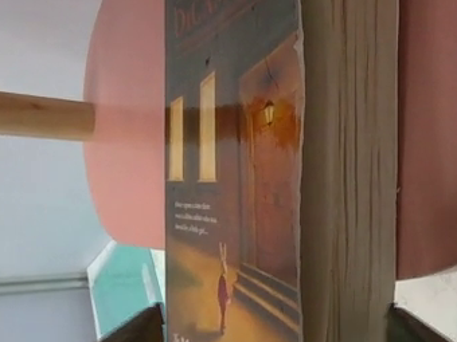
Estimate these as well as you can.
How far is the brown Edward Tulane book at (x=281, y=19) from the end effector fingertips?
3.4 inches
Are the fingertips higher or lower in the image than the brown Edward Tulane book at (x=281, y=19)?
lower
